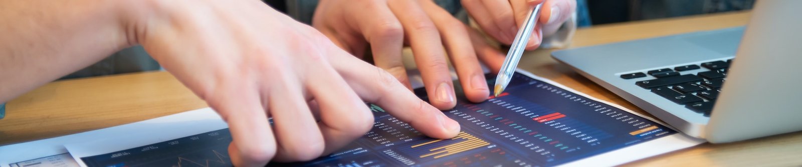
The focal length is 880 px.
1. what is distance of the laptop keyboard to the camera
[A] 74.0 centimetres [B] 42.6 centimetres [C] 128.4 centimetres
[A]
